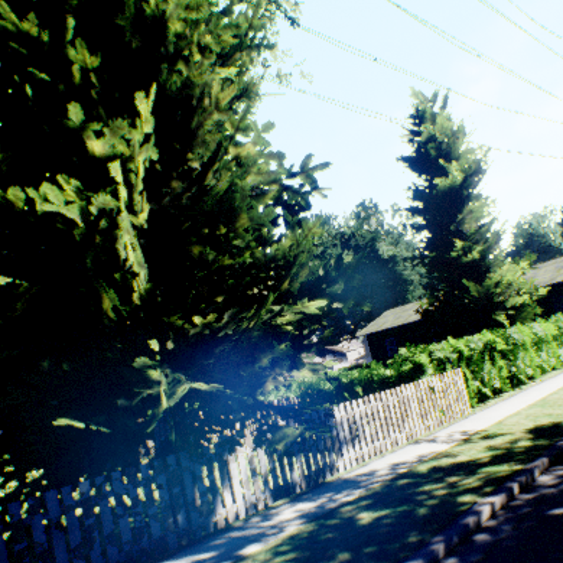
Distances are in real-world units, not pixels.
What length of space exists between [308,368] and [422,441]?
325 cm

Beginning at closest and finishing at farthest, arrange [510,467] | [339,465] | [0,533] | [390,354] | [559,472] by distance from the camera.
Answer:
1. [0,533]
2. [559,472]
3. [510,467]
4. [339,465]
5. [390,354]

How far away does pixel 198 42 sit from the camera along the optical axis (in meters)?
7.06

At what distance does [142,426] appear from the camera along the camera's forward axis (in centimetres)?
728

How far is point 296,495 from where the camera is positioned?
7240 millimetres

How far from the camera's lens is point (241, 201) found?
5.62 meters

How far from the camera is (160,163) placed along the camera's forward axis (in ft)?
26.2

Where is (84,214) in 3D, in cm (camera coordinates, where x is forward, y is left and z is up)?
(460, 184, 60)

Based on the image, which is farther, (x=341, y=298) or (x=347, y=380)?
(x=347, y=380)

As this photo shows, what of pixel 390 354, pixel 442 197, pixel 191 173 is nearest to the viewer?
pixel 191 173

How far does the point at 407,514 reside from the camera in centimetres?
520

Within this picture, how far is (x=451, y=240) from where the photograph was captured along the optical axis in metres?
32.5

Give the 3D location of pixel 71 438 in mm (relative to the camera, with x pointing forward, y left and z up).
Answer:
(7225, 3252, -2477)

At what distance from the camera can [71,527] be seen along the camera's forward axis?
17.8ft

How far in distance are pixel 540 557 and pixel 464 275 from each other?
97.2 ft

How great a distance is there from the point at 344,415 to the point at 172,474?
146 inches

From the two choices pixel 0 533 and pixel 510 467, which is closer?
pixel 0 533

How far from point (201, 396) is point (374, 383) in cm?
693

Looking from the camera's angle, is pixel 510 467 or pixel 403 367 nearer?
pixel 510 467

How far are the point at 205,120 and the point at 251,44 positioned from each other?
6.16 feet

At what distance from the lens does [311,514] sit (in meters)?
6.09

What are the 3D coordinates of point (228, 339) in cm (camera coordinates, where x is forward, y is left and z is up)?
(600, 66, -79)

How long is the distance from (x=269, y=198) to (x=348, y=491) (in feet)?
15.5
